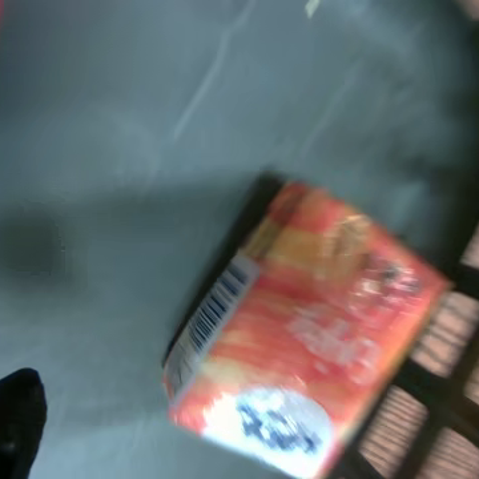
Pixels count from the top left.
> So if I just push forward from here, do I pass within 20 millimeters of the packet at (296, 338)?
Yes
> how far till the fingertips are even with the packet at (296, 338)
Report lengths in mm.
19 millimeters
